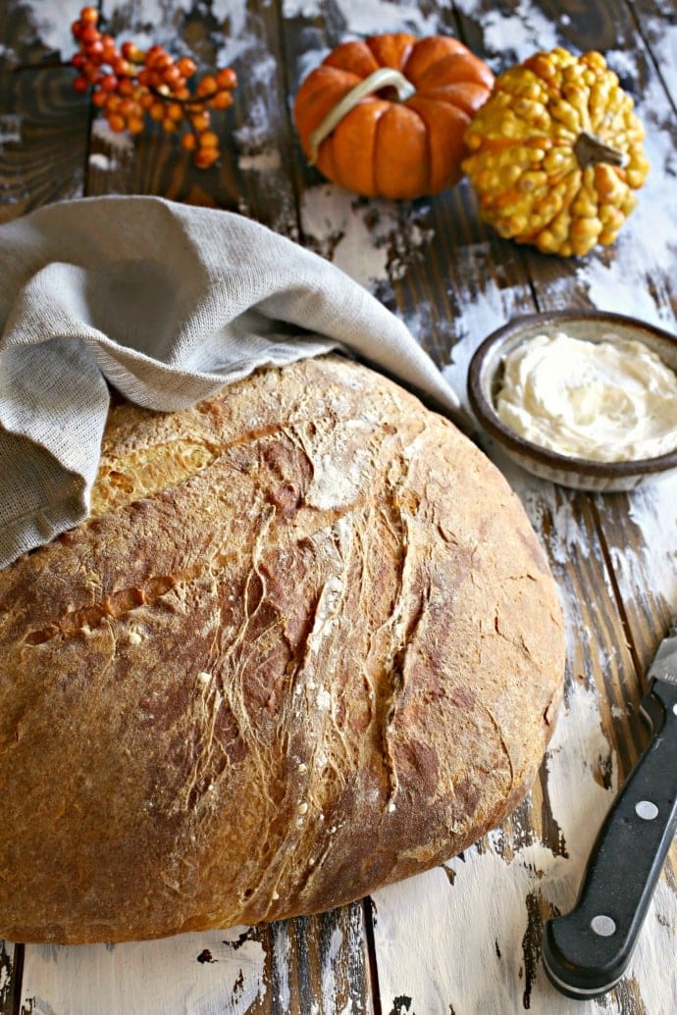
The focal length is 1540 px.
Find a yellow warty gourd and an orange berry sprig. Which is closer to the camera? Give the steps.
Yellow warty gourd: pixel (556, 153), depth: about 64.7 cm
Orange berry sprig: pixel (149, 88), depth: about 72.2 cm
Compare the depths: 64.7 < 72.2
Answer: yellow warty gourd
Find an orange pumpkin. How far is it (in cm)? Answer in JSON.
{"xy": [391, 114], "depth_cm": 67.6}
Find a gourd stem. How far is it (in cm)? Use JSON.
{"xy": [354, 99], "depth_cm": 67.7}
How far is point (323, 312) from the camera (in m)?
0.57
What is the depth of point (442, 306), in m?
0.67
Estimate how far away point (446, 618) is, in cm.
50.5
